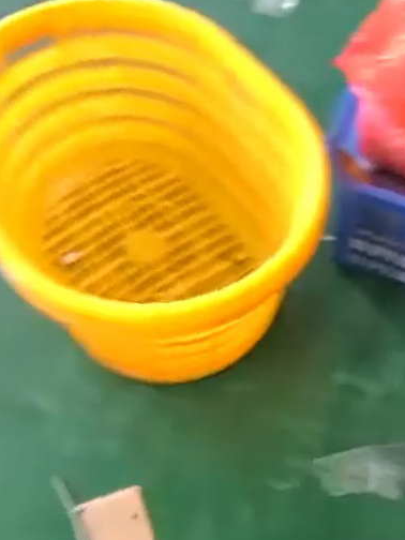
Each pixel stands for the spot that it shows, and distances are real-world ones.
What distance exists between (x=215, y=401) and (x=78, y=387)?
0.754 feet

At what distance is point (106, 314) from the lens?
35.12 inches

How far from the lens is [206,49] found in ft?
3.852

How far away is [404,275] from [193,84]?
50.4 centimetres

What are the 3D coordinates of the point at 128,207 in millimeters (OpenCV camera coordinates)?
(-139, -116, 1324)

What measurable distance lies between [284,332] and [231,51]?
469 millimetres

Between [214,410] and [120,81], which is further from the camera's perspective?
[120,81]

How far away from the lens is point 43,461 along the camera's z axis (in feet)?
3.562

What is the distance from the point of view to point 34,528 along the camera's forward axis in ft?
3.425

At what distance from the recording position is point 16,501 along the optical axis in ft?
3.519

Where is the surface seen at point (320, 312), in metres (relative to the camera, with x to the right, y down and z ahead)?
(0.209, 0.075, 1.208)

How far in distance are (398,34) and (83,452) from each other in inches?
29.41

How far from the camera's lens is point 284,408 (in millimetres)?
1141

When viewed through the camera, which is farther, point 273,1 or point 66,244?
point 273,1

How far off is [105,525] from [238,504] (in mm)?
204

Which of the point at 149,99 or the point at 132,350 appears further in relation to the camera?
the point at 149,99

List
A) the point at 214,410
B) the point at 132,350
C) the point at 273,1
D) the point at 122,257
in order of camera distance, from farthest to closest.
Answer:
the point at 273,1
the point at 122,257
the point at 214,410
the point at 132,350

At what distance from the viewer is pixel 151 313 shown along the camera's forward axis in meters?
0.903

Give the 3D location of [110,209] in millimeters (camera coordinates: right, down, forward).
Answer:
(-171, -112, 1322)

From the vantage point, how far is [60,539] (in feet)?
3.375

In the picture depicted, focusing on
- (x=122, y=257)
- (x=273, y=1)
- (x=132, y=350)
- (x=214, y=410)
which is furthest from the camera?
(x=273, y=1)

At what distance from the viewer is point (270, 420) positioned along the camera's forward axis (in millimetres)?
1128

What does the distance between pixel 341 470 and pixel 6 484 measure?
0.520 m
